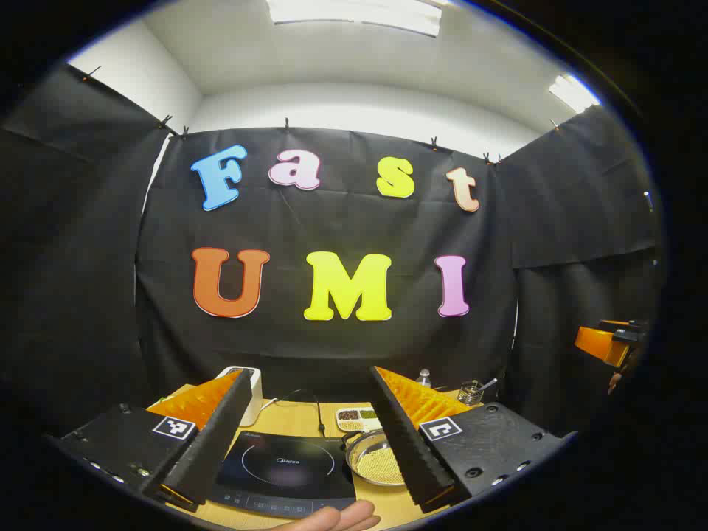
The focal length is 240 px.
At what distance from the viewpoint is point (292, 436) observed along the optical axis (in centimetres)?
45.9

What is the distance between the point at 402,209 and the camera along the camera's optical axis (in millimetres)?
991

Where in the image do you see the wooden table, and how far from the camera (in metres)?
(296, 420), 0.560 metres

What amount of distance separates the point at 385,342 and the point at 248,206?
2.742 ft

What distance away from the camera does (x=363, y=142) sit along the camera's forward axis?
102.7 centimetres

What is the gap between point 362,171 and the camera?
3.267 feet

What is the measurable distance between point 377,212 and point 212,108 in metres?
1.410

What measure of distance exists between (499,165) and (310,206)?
1.049 meters

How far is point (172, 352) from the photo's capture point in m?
0.661

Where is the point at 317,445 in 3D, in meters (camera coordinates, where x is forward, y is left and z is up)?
(0.431, 0.067, -0.522)

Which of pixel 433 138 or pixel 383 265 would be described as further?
pixel 433 138

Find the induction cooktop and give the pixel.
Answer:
(285, 472)

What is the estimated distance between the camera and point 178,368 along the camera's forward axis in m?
0.655

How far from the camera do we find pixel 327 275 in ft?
2.948

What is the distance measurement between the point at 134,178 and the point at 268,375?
1.126 metres

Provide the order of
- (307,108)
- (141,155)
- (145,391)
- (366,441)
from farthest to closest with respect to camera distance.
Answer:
(307,108) > (141,155) > (145,391) > (366,441)

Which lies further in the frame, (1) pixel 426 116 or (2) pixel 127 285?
(1) pixel 426 116

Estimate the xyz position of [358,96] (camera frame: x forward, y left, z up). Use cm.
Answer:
(117.9, -9.4, 125.6)

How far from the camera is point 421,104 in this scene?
1173mm
